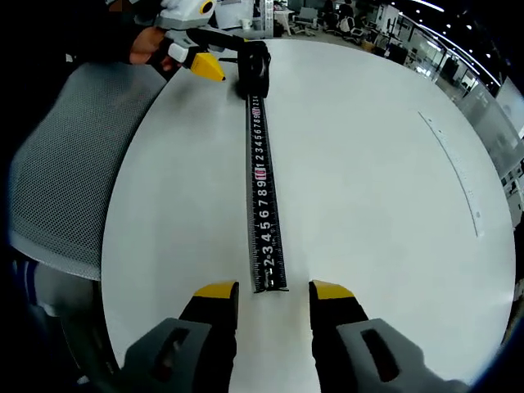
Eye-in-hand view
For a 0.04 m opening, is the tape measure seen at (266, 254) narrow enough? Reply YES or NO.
YES
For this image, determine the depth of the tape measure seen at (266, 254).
0.125 m
